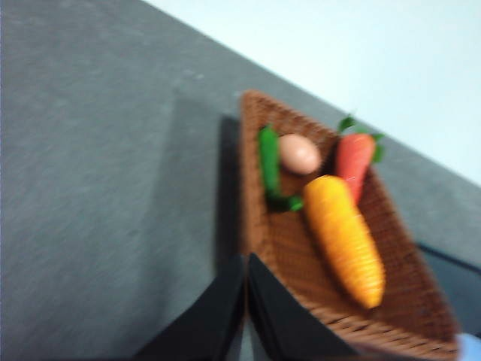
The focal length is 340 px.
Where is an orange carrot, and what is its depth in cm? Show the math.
Position in the image: (355, 159)
Opposite edges: (336, 161), (367, 170)
Size in pixels = √((367 − 336)² + (170 − 161)²) = 32 px
Actual size ≈ 3.9 cm
Depth = focal length × actual size / size in pixels = 340 × 3.9 / 32 = 41.4 cm
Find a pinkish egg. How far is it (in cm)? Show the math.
Position in the image: (300, 154)
Opposite edges: (299, 135), (302, 174)
Size in pixels = √((302 − 299)² + (174 − 135)²) = 39 px
Actual size ≈ 4.8 cm
Depth = focal length × actual size / size in pixels = 340 × 4.8 / 39 = 41.8 cm
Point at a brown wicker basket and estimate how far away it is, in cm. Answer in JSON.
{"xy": [409, 301], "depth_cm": 30.7}
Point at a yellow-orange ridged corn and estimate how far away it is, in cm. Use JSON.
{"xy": [346, 237], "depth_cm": 31.5}
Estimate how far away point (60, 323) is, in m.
0.193
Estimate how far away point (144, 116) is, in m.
0.377
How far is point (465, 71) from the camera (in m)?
0.749
